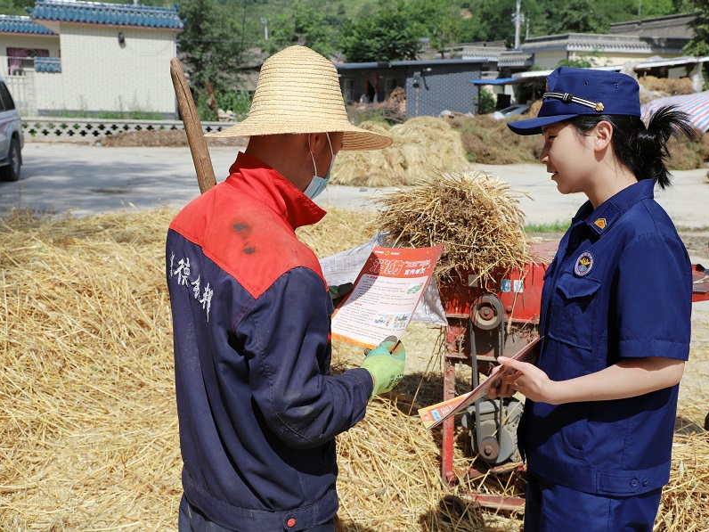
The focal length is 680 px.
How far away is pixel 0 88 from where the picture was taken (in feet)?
42.9

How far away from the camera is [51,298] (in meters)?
4.84

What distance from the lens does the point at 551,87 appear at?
74.2 inches

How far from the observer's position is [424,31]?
167 ft

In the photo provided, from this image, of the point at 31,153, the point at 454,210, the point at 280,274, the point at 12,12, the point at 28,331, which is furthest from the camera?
the point at 12,12

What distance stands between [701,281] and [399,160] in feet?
37.4

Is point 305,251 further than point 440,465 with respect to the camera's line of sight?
No

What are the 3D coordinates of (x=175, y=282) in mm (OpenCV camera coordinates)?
(-442, 42, 1662)

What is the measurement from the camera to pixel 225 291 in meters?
1.46

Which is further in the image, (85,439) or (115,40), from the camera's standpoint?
(115,40)

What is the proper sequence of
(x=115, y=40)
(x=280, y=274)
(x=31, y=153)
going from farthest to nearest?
1. (x=115, y=40)
2. (x=31, y=153)
3. (x=280, y=274)

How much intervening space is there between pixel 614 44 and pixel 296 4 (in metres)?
25.8

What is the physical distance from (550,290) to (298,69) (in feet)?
3.07

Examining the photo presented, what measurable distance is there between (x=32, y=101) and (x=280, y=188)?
2821 centimetres

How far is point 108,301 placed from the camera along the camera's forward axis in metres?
4.88

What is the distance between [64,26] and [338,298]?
90.1ft

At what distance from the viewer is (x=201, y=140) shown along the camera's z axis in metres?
2.71

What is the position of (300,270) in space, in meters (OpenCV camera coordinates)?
(-0.12, 0.01, 1.45)

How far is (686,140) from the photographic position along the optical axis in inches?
85.5

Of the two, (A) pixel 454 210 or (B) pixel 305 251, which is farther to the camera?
(A) pixel 454 210

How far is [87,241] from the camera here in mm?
5715

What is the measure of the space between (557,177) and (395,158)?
12.6 meters

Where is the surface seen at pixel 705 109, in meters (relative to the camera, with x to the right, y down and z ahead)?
(7.67, -3.42, 14.74)
